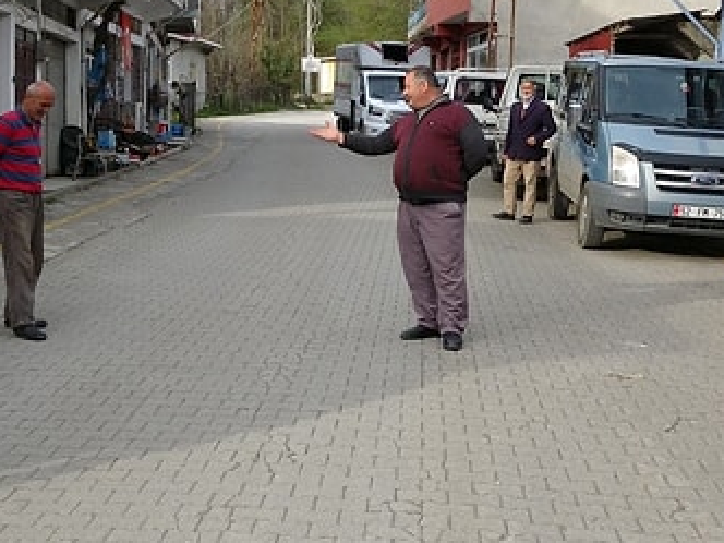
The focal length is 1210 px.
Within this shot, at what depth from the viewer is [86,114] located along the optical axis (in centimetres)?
2435

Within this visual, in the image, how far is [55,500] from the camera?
499 cm

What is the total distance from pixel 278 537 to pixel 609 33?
70.6 ft

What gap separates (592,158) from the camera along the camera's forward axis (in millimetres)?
13421

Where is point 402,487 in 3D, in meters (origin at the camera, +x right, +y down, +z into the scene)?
(0.17, 0.94, 5.33)

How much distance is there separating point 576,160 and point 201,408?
8749 mm

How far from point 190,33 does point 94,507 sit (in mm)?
45363

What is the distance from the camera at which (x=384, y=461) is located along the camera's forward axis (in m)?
5.71

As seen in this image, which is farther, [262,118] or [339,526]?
[262,118]

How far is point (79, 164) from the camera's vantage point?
2112 cm

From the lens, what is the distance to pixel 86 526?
471 cm

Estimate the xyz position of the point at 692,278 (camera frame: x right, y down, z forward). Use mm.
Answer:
(3194, 63, 11998)

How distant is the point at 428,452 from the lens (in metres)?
5.88

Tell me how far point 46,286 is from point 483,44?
102ft

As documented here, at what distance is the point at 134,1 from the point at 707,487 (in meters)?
25.2

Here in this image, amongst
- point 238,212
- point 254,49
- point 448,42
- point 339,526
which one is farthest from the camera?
point 254,49

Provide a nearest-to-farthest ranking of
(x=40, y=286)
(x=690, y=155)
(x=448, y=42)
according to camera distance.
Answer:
(x=40, y=286)
(x=690, y=155)
(x=448, y=42)

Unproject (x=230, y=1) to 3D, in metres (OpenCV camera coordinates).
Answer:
(-7.54, -15.46, 68.94)

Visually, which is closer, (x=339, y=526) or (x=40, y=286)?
(x=339, y=526)

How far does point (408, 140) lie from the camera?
332 inches

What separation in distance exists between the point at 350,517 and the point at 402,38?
62.3 m

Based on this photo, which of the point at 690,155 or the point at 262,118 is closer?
the point at 690,155

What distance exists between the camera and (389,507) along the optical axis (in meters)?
5.07
